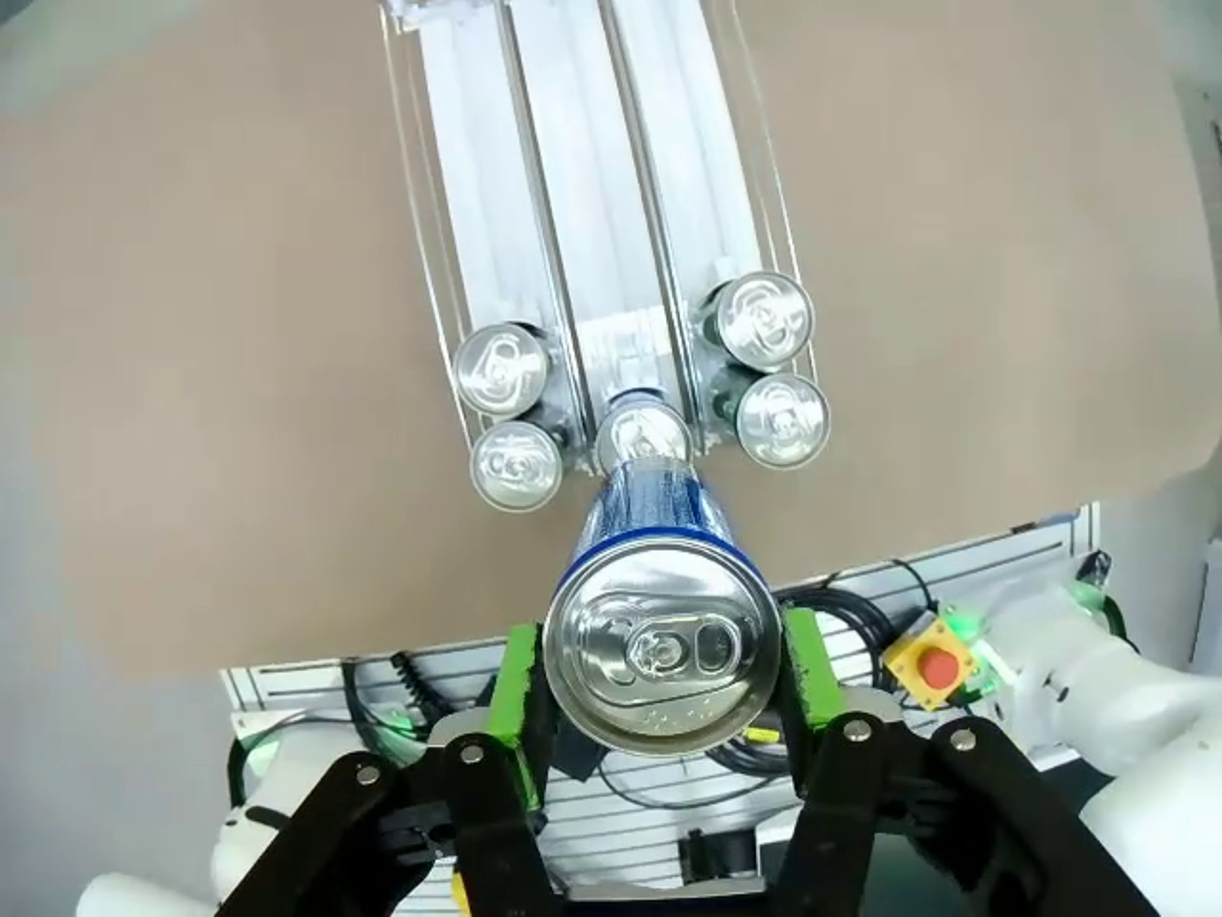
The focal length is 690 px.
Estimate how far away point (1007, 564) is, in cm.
67.5
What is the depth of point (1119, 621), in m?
0.643
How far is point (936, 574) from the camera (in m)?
0.680
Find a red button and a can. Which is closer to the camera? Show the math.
Red button: pixel (940, 667), depth ~ 59.0 cm
Can: pixel (663, 619), depth ~ 13.3 cm
Compare the depths: 13.3 < 59.0
Closer: can
